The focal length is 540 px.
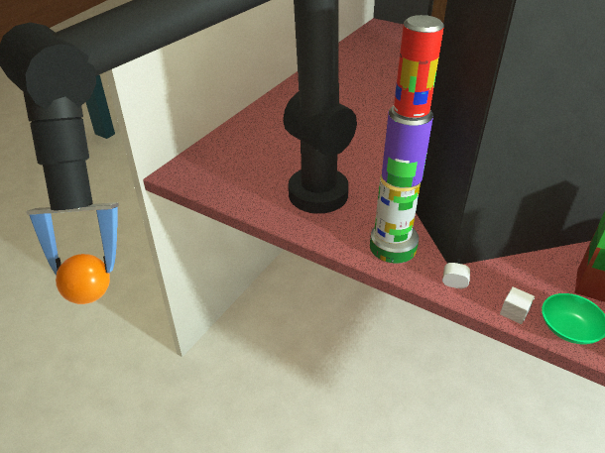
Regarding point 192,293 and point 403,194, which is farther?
point 192,293

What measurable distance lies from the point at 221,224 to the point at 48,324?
63.9 centimetres

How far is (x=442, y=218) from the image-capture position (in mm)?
948

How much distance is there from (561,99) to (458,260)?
30.2 centimetres

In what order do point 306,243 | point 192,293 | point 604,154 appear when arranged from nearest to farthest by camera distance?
point 604,154 < point 306,243 < point 192,293

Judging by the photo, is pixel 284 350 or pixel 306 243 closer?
pixel 306 243

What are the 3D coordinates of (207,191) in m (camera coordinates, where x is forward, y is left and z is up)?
(1.119, 0.194, 0.071)

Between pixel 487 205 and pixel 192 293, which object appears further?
pixel 192 293

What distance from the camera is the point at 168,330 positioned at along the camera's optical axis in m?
1.620

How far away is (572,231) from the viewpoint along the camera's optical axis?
0.971m

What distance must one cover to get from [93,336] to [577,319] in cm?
129.9

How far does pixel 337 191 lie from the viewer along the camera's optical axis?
106.0 cm

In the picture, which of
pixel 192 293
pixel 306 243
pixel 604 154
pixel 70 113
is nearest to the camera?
pixel 70 113

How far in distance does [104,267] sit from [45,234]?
97 millimetres

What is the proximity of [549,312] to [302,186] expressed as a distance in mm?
494

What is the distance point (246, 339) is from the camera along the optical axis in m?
1.594

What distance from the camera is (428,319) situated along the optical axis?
1.647 m

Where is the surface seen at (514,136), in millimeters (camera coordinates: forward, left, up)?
(795, -310, 132)

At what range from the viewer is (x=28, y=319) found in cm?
165.3

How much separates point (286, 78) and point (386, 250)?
75.1 cm

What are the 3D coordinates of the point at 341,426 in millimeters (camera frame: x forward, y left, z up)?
(1386, -100, -510)

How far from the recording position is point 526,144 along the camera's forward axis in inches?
31.89

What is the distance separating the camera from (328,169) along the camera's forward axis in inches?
40.36
